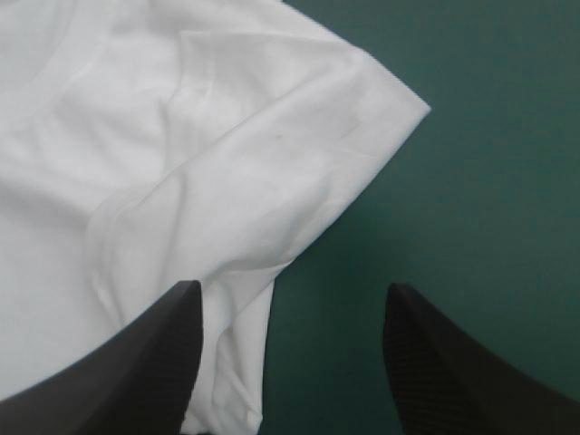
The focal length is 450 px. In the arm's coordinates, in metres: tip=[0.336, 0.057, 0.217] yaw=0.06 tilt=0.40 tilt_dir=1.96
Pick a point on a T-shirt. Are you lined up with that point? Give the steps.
T-shirt: pixel (186, 140)
Spot straight below the gripper: (322, 255)
Offset right in the picture ≈ -0.078 m
Offset up in the picture ≈ 0.065 m
Picture right, in the arm's axes = (cos(yaw), sin(yaw)) = (cos(0.06), sin(0.06)) = (0.998, 0.060)
Picture up, in the arm's axes = (-sin(yaw), cos(yaw)) = (-0.060, 0.998)
Move = offset right × picture right + offset up × picture up = -0.078 × (0.998, 0.060) + 0.065 × (-0.060, 0.998) = (-0.082, 0.060) m
Goal = tip + move = (0.336, 0.057) + (-0.082, 0.060) = (0.254, 0.117) m
Length of the move = √((-0.082)² + 0.060²) = 0.102 m
Lined up (within 0.02 m)? 0.102 ≥ 0.02, so no
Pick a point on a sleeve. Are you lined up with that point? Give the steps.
Sleeve: pixel (286, 118)
Spot straight below the gripper: (322, 255)
Offset right in the picture ≈ -0.021 m
Offset up in the picture ≈ 0.078 m
Picture right, in the arm's axes = (cos(yaw), sin(yaw)) = (cos(0.06), sin(0.06)) = (0.998, 0.060)
Picture up, in the arm's axes = (-sin(yaw), cos(yaw)) = (-0.060, 0.998)
Move = offset right × picture right + offset up × picture up = -0.021 × (0.998, 0.060) + 0.078 × (-0.060, 0.998) = (-0.026, 0.077) m
Goal = tip + move = (0.336, 0.057) + (-0.026, 0.077) = (0.310, 0.134) m
Length of the move = √((-0.026)² + 0.077²) = 0.081 m
Lined up (within 0.02 m)? 0.081 ≥ 0.02, so no
